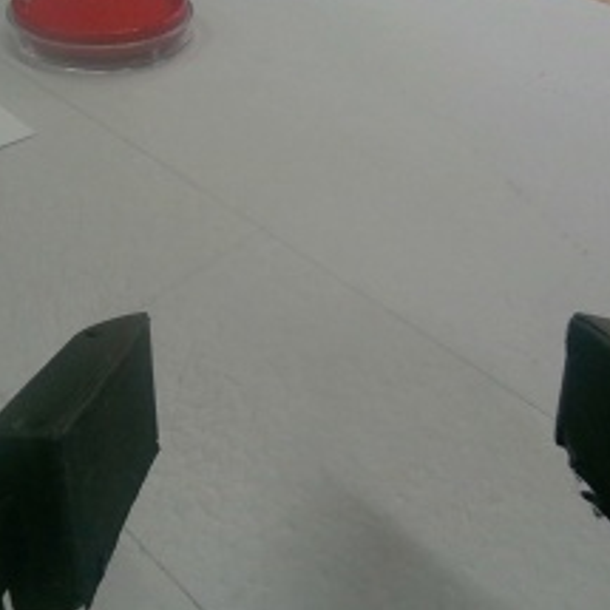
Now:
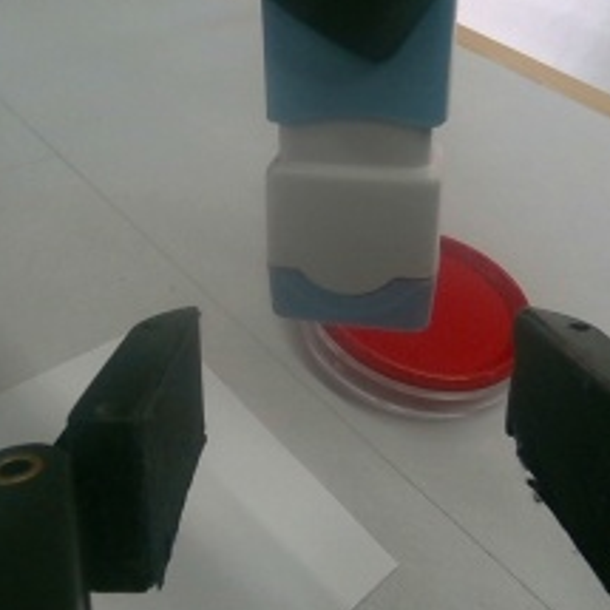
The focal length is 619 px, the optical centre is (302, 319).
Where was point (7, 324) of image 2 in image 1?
out of view
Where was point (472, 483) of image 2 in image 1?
[114, 101]
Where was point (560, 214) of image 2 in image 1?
out of view
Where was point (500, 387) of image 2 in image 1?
[154, 51]
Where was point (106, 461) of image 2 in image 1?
on the gripper
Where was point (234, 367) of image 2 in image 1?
out of view
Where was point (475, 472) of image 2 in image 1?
[120, 97]
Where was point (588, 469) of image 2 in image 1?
on the gripper
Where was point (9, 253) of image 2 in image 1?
out of view
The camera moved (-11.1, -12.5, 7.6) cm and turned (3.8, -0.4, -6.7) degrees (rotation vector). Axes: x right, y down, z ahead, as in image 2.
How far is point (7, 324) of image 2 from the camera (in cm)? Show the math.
Same point in image 1: out of view, so can't triangulate
Depth by eye ~ 18.9 cm
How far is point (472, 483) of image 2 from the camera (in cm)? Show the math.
Same point in image 1: (114, 101)
Lens distortion: small
Without the rotation = (114, 101) rotated by (-3.8, 0.4, 6.7) degrees = (146, 127)
Shift in y = 127 - 483 = -356 px
Pixels from centre = 127 - 319 = -192 px
Depth = (focal length * move down - pixels from centre * move ahead) / shift = (619 * (-12.5) - (-192) * 7.6) / (-356) = (-7737.5 - (-1459.2)) / (-356) = -6278.3 / (-356) = 17.6 cm
